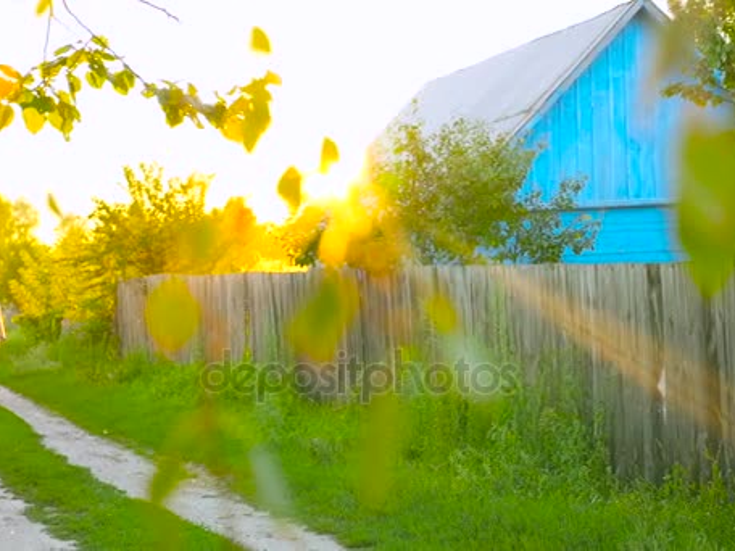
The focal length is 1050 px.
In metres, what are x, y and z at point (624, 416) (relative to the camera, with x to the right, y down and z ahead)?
(1.89, 1.04, 7.71)

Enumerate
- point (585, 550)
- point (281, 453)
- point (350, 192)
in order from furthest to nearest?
point (281, 453), point (585, 550), point (350, 192)

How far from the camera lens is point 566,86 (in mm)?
16556

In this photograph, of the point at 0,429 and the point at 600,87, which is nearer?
the point at 0,429

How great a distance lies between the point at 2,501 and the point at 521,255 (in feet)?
25.0

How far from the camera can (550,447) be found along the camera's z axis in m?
7.71

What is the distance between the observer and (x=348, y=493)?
739 centimetres

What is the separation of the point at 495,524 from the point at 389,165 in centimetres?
626

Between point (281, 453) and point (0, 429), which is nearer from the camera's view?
point (281, 453)

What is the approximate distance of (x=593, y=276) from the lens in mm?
7971

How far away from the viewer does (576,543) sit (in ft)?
19.1

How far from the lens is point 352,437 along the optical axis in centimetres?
948

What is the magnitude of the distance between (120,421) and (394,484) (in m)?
5.90

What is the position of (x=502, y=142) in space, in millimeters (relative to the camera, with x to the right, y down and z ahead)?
(1680, -1660, 13068)

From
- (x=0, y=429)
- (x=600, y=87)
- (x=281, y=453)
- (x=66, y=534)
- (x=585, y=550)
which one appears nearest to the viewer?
(x=585, y=550)

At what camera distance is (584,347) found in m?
8.05

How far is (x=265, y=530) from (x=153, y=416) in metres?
5.71

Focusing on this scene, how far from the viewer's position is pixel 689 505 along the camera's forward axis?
6.63m

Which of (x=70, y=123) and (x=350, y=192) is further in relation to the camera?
(x=70, y=123)

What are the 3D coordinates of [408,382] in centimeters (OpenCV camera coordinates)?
(36, 95, 922)

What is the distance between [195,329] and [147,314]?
0.05 metres

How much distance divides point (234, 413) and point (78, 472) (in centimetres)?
247

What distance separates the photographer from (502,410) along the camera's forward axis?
8321mm
